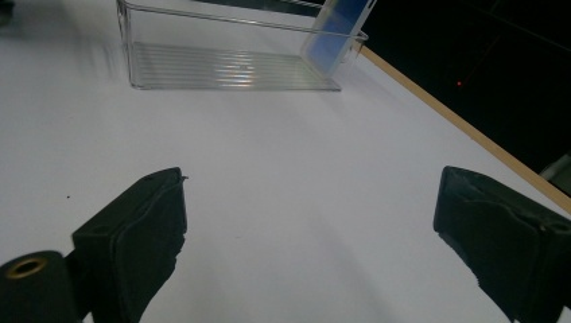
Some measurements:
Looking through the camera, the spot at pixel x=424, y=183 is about 28.5 cm away.
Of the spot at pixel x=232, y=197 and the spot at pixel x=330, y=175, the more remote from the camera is the spot at pixel x=330, y=175.
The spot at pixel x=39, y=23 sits 30.5 cm from the camera.
